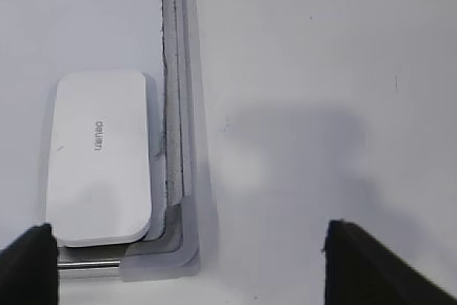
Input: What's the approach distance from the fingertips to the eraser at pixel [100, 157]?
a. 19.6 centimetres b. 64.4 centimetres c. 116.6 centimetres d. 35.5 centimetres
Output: a. 19.6 centimetres
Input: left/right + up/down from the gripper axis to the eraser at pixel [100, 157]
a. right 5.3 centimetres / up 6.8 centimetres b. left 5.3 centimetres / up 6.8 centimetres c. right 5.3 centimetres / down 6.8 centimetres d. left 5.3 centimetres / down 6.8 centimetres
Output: d. left 5.3 centimetres / down 6.8 centimetres
